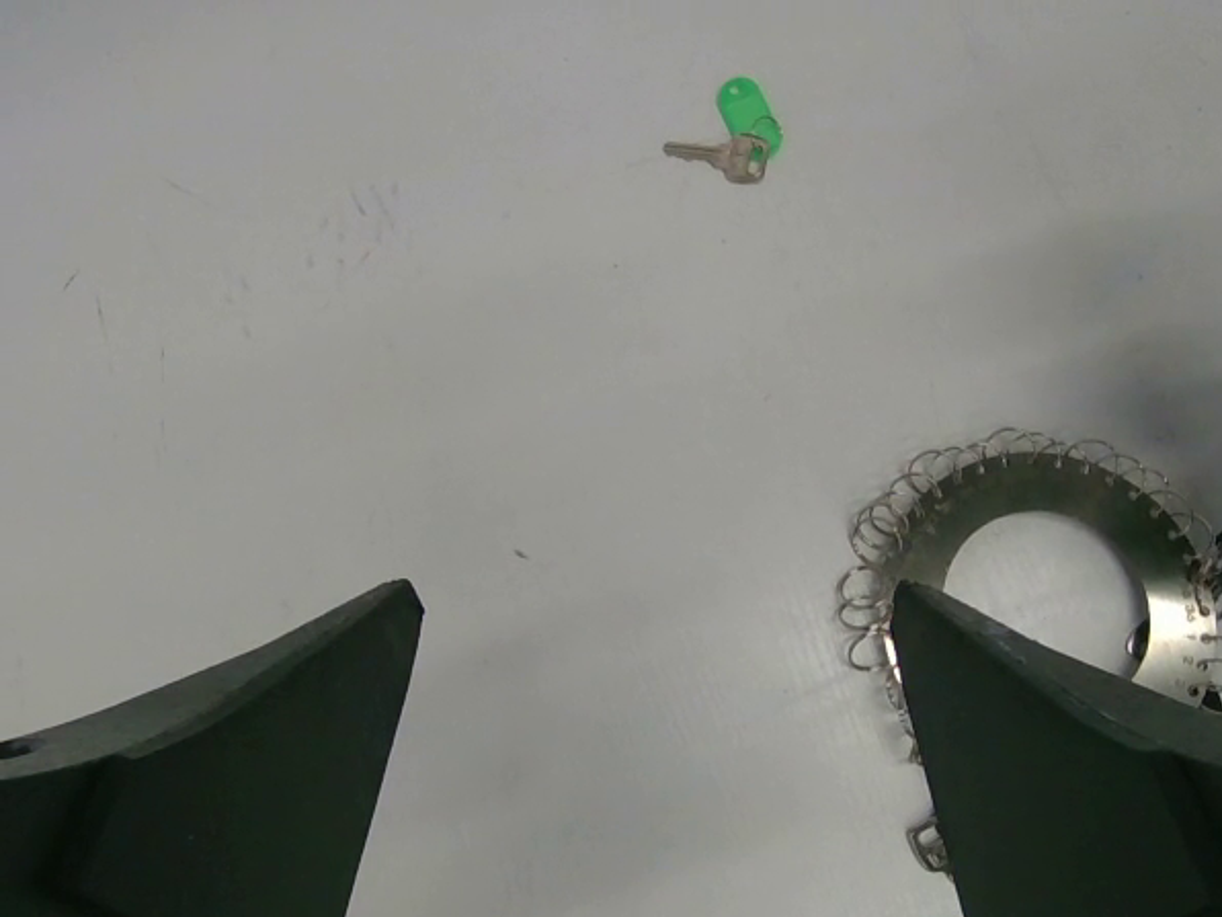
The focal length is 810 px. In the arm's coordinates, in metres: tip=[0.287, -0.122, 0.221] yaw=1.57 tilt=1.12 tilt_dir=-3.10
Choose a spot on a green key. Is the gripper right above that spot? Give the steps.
Green key: at (743, 128)
Going straight down, the gripper lands at: (698, 655)
Offset right in the picture ≈ 0.026 m
Offset up in the picture ≈ 0.260 m
Picture right, in the arm's axes = (cos(yaw), sin(yaw)) = (cos(1.57), sin(1.57)) = (0.001, 1.000)
Picture up, in the arm's axes = (-sin(yaw), cos(yaw)) = (-1.000, 0.001)
Move = offset right * picture right + offset up * picture up = 0.026 * (0.001, 1.000) + 0.260 * (-1.000, 0.001) = (-0.260, 0.026) m
New position = tip + move = (0.287, -0.122) + (-0.260, 0.026) = (0.027, -0.096) m
Length of the move = sqrt((-0.260)^2 + 0.026^2) = 0.261 m
Lined up (within 0.02 m)? 0.261 >= 0.02, so no
